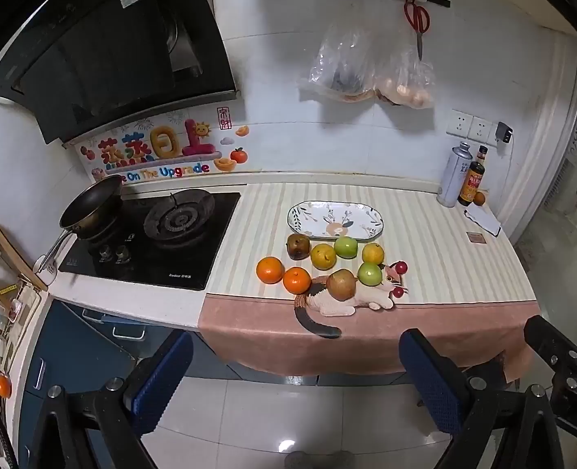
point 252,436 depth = 889 millimetres
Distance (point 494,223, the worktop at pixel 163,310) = 1115 millimetres
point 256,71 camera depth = 623 millimetres
